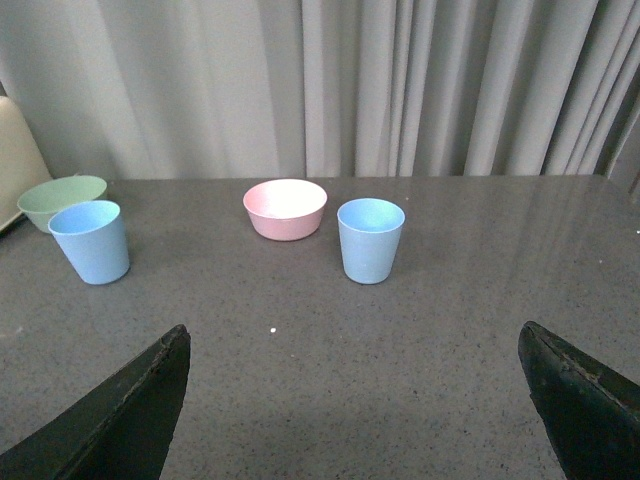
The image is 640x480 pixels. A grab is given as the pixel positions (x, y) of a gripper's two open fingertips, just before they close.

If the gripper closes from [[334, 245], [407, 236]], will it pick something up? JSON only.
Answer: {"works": true}

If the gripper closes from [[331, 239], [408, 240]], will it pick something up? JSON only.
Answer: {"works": true}

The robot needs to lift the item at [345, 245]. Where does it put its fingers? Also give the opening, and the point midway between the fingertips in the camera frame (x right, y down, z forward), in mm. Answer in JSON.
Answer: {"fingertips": [[331, 233], [407, 238]], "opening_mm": 90, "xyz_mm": [58, -10, 471]}

